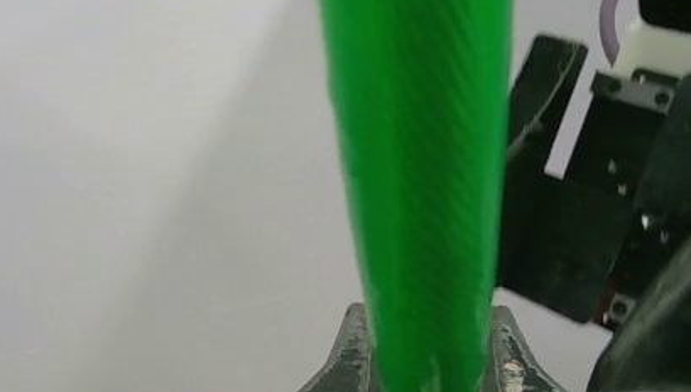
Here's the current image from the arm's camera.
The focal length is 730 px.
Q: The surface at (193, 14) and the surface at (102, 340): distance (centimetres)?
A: About 36.3 centimetres.
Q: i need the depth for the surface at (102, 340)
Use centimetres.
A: About 79.3 centimetres.
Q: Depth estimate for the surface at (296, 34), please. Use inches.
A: About 37.4 inches.
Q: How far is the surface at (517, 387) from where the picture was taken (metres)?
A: About 0.095 metres.
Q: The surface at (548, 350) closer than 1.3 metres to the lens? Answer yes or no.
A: Yes.
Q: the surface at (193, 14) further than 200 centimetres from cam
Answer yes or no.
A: No.
